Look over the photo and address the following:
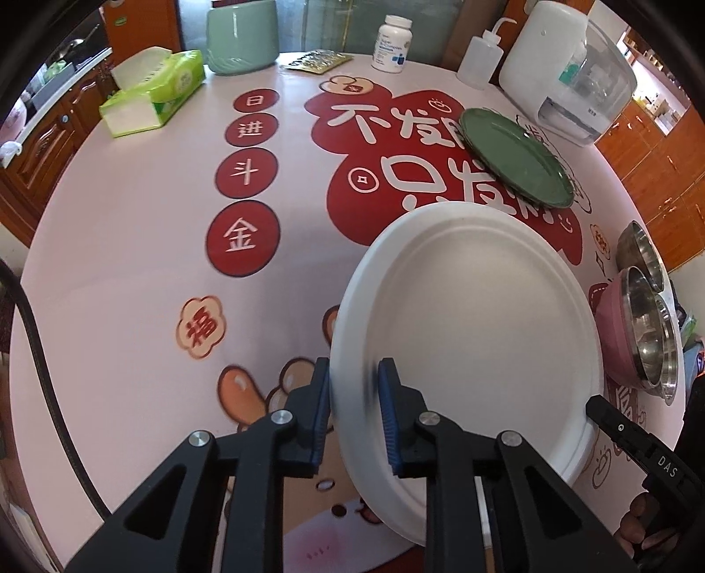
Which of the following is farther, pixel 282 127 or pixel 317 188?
pixel 282 127

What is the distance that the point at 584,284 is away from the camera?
21.4 cm

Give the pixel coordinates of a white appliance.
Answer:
(569, 74)

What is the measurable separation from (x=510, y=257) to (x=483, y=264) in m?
0.027

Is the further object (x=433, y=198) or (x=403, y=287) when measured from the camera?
(x=433, y=198)

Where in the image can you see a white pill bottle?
(391, 44)

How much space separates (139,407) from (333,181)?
0.220 meters

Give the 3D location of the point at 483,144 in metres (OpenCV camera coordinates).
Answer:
(0.153, -0.179, 0.249)

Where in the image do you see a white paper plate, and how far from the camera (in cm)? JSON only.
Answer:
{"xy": [475, 325], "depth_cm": 15.6}

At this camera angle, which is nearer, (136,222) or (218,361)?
(218,361)

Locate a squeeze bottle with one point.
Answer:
(480, 61)

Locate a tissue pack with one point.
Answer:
(153, 91)

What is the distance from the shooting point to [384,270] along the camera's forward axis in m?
0.131

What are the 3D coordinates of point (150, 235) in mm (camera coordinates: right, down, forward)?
(-157, -50, 166)

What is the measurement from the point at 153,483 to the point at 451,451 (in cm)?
8.4

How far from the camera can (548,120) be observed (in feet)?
1.087

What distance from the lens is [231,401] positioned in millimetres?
139

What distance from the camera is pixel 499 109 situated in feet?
1.081

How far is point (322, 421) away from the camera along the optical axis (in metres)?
0.083

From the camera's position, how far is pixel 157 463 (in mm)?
115

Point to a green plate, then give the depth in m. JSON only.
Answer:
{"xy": [515, 157], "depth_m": 0.263}

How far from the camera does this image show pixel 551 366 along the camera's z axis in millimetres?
155

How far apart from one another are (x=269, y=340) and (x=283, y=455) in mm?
94
